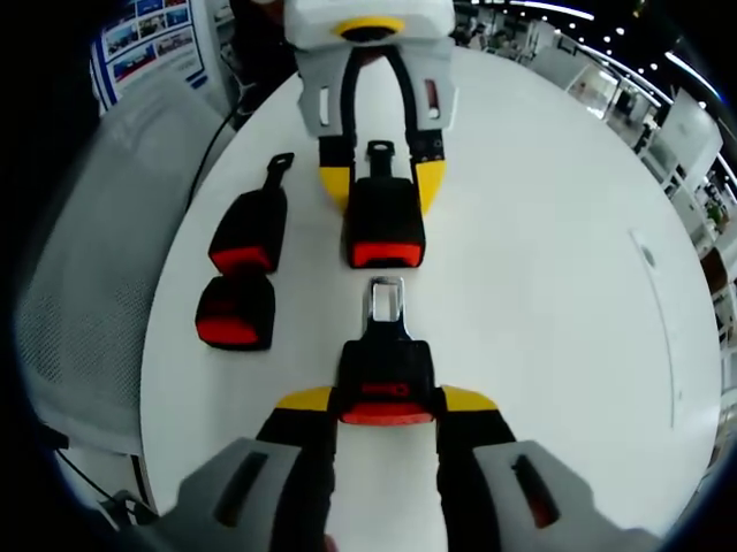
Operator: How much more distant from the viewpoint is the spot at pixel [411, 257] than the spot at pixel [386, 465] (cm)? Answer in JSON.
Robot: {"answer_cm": 4.3}
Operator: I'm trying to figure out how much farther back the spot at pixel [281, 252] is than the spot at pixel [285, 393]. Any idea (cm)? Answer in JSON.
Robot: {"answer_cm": 4.6}
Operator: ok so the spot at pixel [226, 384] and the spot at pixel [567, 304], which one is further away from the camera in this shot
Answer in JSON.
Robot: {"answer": "spot at pixel [567, 304]"}
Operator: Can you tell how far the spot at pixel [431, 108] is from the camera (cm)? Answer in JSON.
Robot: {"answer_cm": 12.1}
